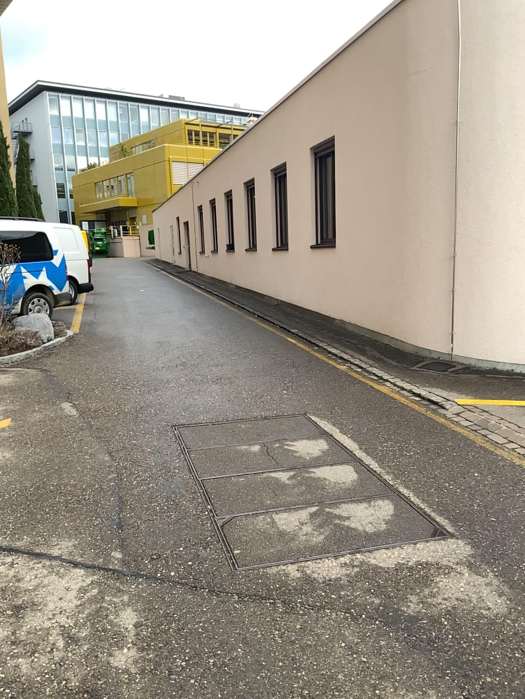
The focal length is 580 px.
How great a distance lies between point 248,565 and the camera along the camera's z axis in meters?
2.79

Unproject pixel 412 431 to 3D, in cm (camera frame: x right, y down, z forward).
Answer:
(123, 73, 471)

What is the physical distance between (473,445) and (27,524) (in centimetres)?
317

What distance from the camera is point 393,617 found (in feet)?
7.91

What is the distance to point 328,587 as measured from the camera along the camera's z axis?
8.57 feet

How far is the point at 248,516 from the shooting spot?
3.29m

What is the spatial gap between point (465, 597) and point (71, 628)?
1661 millimetres

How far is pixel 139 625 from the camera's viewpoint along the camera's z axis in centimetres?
235

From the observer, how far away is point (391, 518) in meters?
3.26

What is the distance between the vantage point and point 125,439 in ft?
14.8

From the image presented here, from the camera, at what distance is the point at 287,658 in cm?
218

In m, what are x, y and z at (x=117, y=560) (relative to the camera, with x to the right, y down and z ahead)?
(-0.70, 1.06, 2.83)

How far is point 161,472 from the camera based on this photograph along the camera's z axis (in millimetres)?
3930

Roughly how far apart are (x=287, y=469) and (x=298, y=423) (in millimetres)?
975

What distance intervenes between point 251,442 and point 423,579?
6.52 ft

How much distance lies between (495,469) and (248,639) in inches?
94.7

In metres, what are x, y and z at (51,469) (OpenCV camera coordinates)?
(-1.41, 0.86, 3.92)
